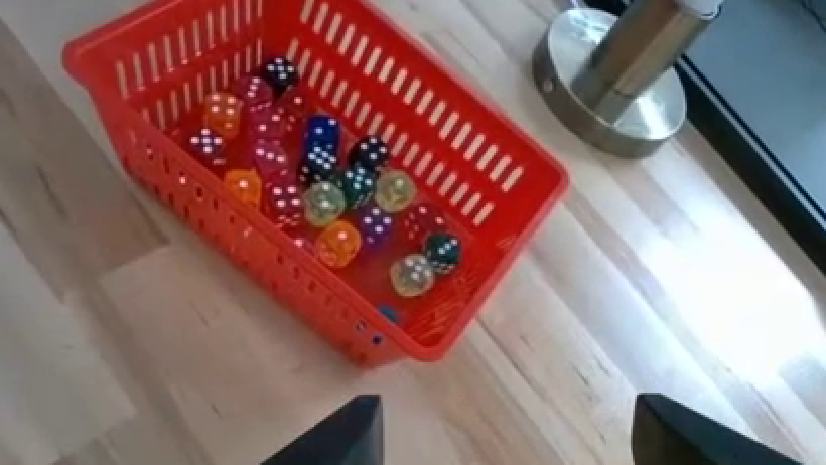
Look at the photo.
Question: Seen from the camera, would moving leftward make the gripper's sideways miss of the dice @ (279,73) worse?
Answer: No.

Question: If the centre marker had to be moved to sit on the red basket @ (270,7), should the marker go left or right?
Answer: Left.

Question: Is the gripper's right side, from the camera's view, the side facing the orange die @ (337,244)?
Answer: No.

